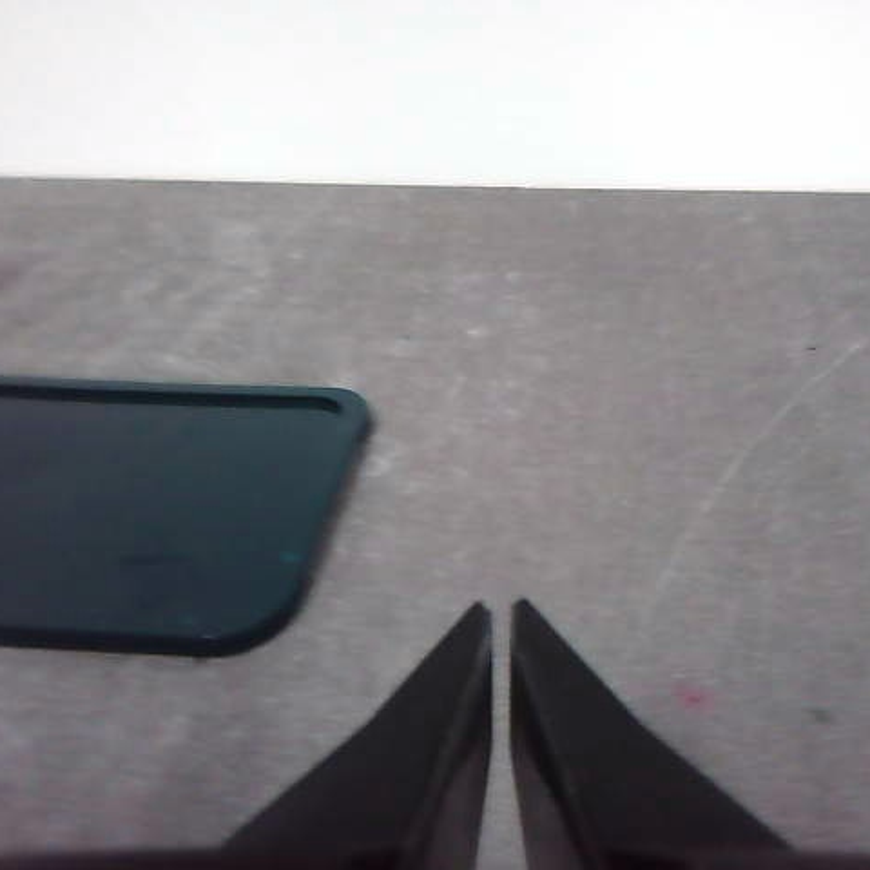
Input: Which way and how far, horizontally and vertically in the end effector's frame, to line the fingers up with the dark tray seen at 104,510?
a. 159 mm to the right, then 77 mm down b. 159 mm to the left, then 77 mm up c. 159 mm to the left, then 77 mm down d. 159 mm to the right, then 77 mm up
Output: c
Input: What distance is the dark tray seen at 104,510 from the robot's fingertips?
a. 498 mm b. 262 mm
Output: b
